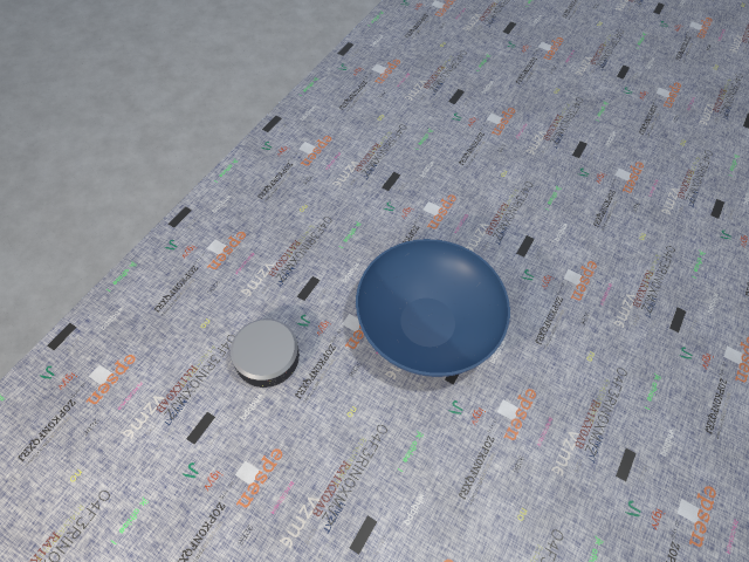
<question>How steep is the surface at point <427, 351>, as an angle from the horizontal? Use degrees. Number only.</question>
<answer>27</answer>
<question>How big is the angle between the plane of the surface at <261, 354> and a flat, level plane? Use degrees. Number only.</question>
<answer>0</answer>
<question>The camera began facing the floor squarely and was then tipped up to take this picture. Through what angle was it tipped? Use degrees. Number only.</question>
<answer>31</answer>
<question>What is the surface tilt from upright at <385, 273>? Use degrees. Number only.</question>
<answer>44</answer>
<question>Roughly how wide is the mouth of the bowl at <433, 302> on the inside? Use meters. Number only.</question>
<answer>0.194</answer>
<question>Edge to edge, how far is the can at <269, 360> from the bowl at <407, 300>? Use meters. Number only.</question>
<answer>0.083</answer>
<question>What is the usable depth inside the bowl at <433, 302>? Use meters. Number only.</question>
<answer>0.055</answer>
